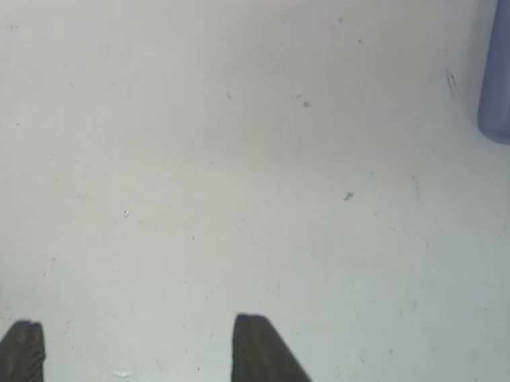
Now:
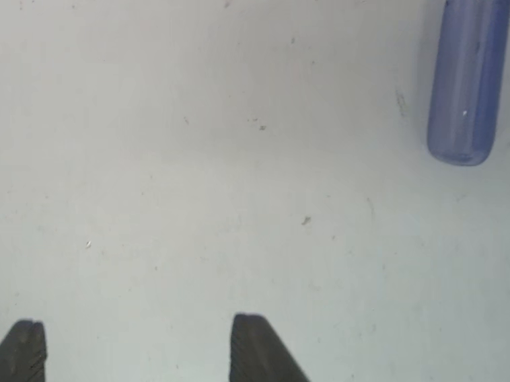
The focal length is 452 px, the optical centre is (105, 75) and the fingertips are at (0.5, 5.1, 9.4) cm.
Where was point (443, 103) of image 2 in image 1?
[496, 81]
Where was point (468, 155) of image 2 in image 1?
out of view
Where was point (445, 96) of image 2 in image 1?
[499, 74]
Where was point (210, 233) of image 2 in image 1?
[246, 206]
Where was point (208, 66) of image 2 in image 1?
[252, 44]
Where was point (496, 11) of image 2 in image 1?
out of view
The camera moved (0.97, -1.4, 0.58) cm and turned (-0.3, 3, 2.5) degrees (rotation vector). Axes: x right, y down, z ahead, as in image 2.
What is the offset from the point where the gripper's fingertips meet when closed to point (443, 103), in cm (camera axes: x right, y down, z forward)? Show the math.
In image 1: (496, 81)
Lens distortion: small
With the camera's turn undone = (496, 81) rotated by (0.3, -3, -2.5) degrees = (456, 63)
Shift in y = 63 - 103 = -40 px
Pixels from centre = 63 - 75 = -12 px
Depth = (focal length * move down - pixels from centre * move ahead) / shift = (452 * (-1.4) - (-12) * 0.58) / (-40) = (-632.8 - (-6.96)) / (-40) = -625.84 / (-40) = 15.6 cm
Right of the camera = (x - centre x) * depth / focal length = (443 - 105) * 15.6 / 452 = 11.7 cm
Down from the camera = (y - centre y) * depth / focal length = (103 - 75) * 15.6 / 452 = 1.0 cm
From the fingertips = (right, down, depth) - fingertips = (11.7, 1.0, 15.6) - (0.5, 5.1, 9.4) = (11.2, -4.1, 6.2) cm
Between the fingers? no
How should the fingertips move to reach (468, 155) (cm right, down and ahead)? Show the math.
In image 1: out of view, so can't triangulate
Depth by eye: about 15.7 cm
Right of the camera: about 12.6 cm
Down from the camera: about 2.6 cm
From the fingertips = (right, down, depth) - fingertips = (12.6, 2.6, 15.7) - (0.5, 5.1, 9.4) = (12.1, -2.5, 6.3) cm
Between the fingers? no
